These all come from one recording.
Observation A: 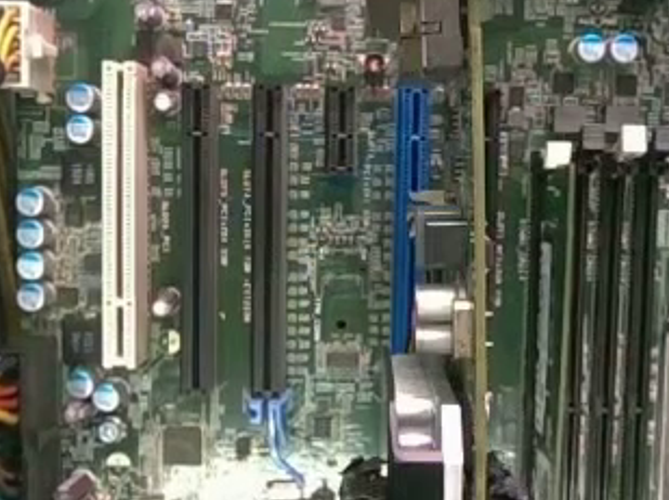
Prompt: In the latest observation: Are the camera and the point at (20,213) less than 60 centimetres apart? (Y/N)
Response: Y.

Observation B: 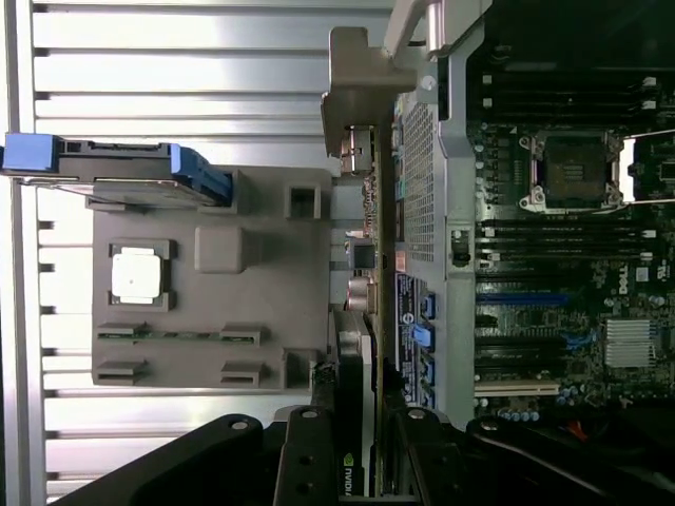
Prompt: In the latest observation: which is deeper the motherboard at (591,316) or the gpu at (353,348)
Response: motherboard

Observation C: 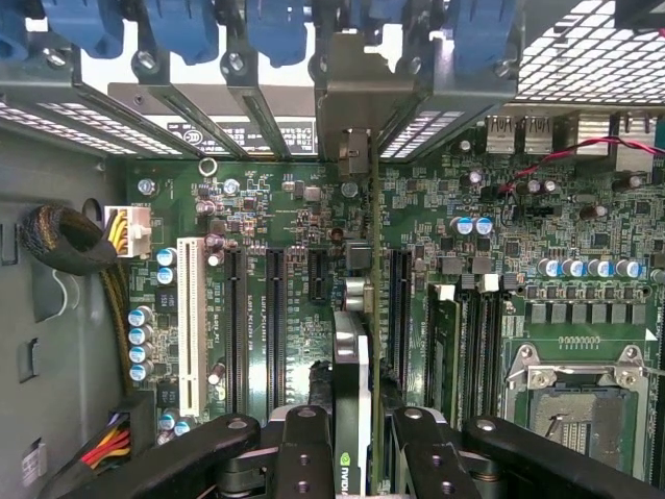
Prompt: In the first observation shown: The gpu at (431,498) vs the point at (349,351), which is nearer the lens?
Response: gpu at (431,498)

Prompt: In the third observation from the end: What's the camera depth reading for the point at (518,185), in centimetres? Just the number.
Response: 24.7

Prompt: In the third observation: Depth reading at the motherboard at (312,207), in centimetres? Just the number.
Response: 20.4

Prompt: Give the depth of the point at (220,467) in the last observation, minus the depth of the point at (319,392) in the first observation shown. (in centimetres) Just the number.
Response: -16.9

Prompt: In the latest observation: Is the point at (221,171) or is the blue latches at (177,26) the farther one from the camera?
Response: point at (221,171)

